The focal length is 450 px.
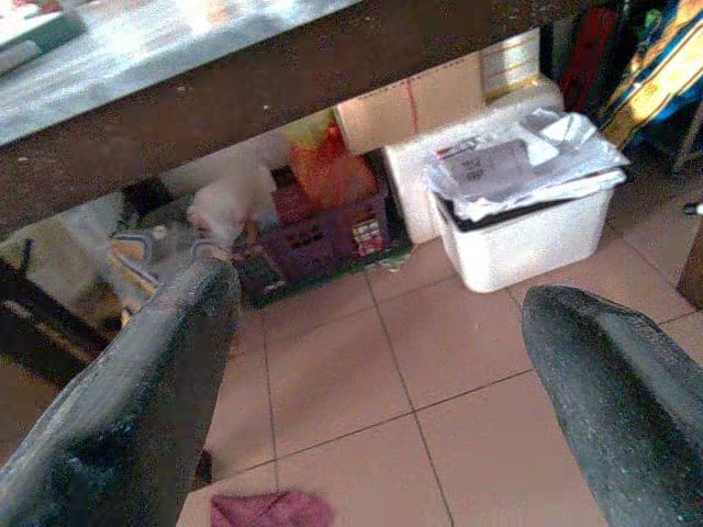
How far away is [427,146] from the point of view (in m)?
0.915

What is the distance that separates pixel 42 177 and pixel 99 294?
2.698ft

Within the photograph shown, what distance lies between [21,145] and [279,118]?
20.1 cm

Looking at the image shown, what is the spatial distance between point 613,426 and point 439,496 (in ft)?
2.537

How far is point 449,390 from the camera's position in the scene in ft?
2.798

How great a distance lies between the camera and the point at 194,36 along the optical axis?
0.311 m

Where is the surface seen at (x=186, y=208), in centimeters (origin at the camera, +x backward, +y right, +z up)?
(-102.5, -38.7, 12.6)

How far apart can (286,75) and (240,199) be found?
66.9 centimetres

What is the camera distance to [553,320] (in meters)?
0.088

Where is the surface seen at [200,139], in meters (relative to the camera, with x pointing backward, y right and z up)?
(-0.385, -0.133, 0.106)

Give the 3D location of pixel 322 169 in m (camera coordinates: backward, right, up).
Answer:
(-0.960, -0.070, 0.200)

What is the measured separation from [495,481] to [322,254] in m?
0.602

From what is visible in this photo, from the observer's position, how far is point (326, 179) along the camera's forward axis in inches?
38.29

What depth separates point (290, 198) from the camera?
1001 mm

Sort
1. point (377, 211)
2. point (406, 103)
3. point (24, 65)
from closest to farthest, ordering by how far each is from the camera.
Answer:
point (24, 65) < point (406, 103) < point (377, 211)

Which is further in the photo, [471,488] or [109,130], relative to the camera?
[471,488]

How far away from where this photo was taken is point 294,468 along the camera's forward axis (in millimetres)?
838

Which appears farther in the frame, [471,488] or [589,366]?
[471,488]

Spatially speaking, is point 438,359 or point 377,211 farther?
point 377,211

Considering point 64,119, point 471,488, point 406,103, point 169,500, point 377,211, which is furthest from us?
point 377,211

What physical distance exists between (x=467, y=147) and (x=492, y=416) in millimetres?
514

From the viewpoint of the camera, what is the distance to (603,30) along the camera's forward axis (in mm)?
1045

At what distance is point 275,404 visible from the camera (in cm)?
93.3
